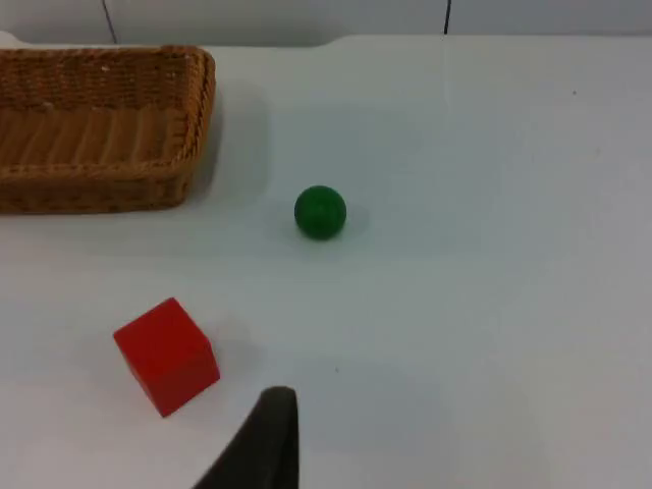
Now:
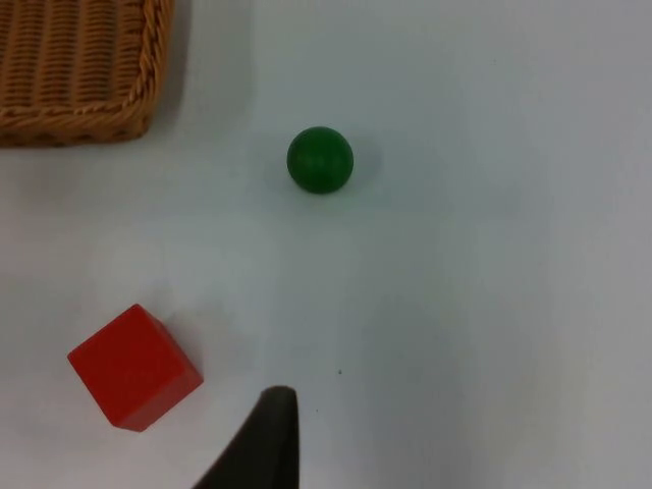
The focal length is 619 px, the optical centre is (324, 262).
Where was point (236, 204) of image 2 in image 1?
[253, 249]
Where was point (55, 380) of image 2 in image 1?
[92, 377]
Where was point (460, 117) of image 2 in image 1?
[432, 191]
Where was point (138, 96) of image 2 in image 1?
[183, 156]
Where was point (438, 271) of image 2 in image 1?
[419, 295]
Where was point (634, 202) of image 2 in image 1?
[576, 247]
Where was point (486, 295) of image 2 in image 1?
[460, 313]
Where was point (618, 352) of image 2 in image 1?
[575, 354]
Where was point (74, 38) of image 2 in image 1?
[133, 137]
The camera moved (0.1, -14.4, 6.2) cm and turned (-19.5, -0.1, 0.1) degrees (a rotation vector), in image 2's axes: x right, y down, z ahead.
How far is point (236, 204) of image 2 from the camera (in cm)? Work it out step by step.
In image 1: (253, 249)
Lens distortion: small
Corrected for the turn = (253, 249) rotated by (19.5, 0.1, -0.1) degrees = (249, 28)
Disparity in y = 28 - 204 = -176 px
Pixels from centre = 28 - 262 = -234 px
Depth = (focal length * move down - pixels from centre * move ahead) / disparity = (619 * (-14.4) - (-234) * 6.2) / (-176) = (-8913.6 - (-1450.8)) / (-176) = -7462.8 / (-176) = 42.4 cm
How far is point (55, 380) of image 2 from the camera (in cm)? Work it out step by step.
In image 1: (92, 377)
Lens distortion: small
Corrected for the turn = (92, 377) rotated by (19.5, 0.1, -0.1) degrees = (94, 165)
Disparity in y = 165 - 380 = -215 px
Pixels from centre = 165 - 262 = -97 px
Depth = (focal length * move down - pixels from centre * move ahead) / disparity = (619 * (-14.4) - (-97) * 6.2) / (-215) = (-8913.6 - (-601.4)) / (-215) = -8312.2 / (-215) = 38.7 cm
